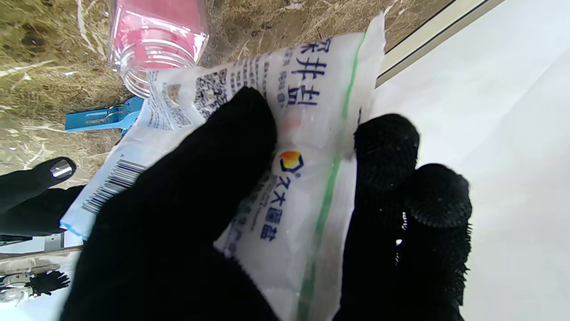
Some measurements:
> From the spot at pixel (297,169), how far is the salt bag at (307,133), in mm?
14 mm.
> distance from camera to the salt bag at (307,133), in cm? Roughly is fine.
9 cm.
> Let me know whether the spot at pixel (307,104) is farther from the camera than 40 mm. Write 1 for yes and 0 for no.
1
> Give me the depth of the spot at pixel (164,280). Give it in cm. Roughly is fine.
5 cm.
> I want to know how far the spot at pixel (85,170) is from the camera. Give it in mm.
569 mm.
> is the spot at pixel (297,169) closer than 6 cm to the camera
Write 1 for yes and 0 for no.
0
